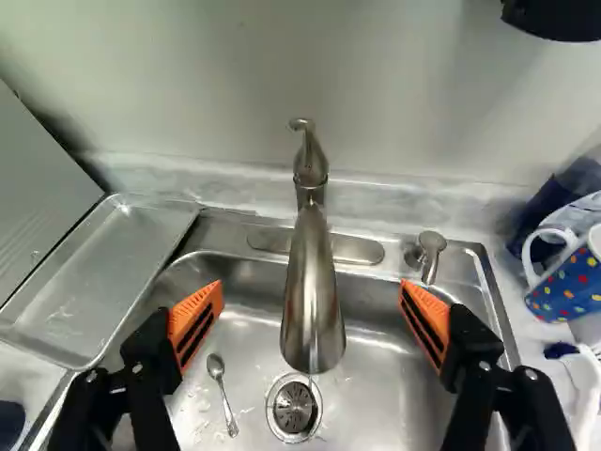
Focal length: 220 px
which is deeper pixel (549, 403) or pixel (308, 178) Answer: pixel (308, 178)
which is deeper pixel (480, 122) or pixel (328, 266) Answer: pixel (480, 122)
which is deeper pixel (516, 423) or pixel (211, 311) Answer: pixel (211, 311)
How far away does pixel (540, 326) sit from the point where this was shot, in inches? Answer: 11.8
